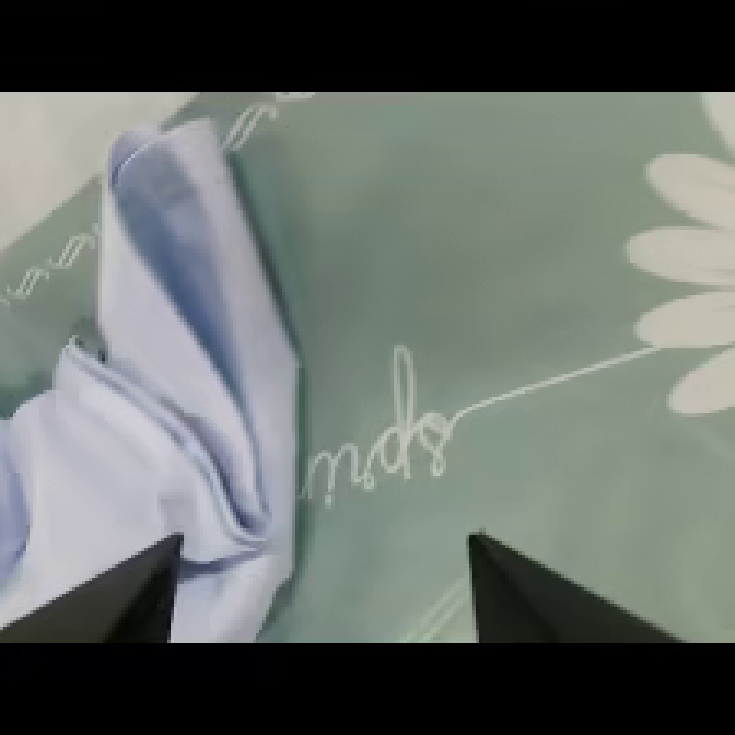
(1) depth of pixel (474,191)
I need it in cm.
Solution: 22.6
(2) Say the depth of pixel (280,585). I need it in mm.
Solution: 311
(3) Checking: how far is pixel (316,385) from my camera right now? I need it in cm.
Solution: 27.5
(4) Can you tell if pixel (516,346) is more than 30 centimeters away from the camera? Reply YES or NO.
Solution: NO
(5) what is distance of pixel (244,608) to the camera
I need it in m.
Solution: 0.302
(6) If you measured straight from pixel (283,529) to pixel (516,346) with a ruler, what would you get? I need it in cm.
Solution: 11.8
